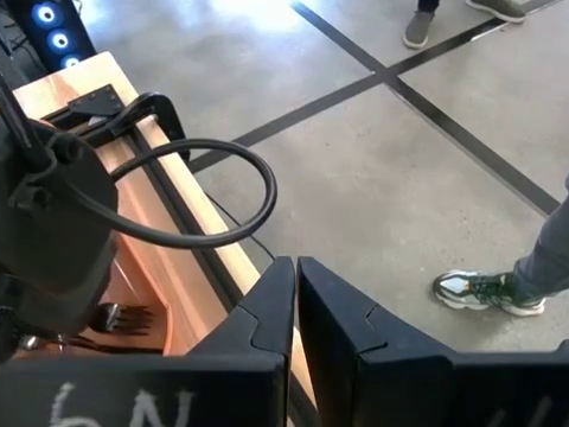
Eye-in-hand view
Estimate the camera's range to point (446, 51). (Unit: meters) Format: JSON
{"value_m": 1.89}
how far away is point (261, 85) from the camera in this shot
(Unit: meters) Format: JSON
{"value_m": 1.82}
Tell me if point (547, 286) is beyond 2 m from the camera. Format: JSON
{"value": false}
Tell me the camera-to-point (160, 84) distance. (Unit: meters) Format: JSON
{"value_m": 1.87}
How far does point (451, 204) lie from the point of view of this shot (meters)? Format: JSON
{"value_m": 1.40}
